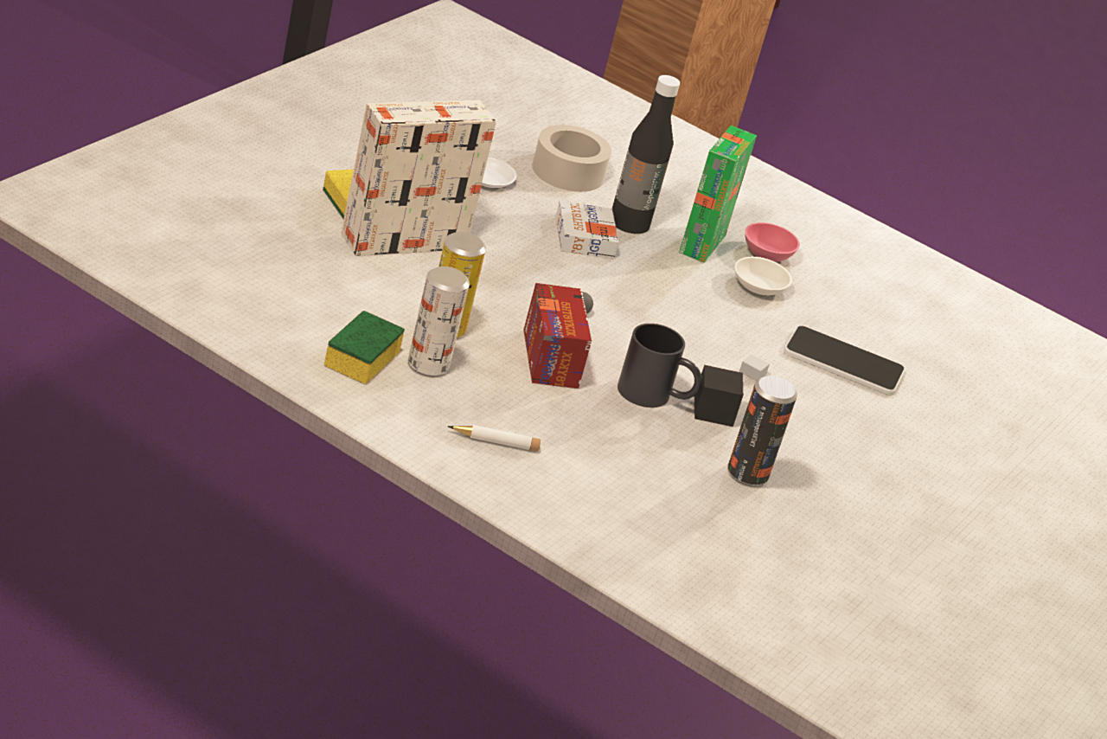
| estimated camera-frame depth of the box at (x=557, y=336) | 9.1 ft |
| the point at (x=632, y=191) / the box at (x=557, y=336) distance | 1.4 ft |
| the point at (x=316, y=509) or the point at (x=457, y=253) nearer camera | the point at (x=457, y=253) |
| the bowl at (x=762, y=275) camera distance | 10.4 ft |
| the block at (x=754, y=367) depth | 9.6 ft |
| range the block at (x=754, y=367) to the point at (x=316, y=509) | 3.2 ft |
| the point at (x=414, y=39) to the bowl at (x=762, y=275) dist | 2.4 ft |
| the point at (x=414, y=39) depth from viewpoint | 11.6 ft |
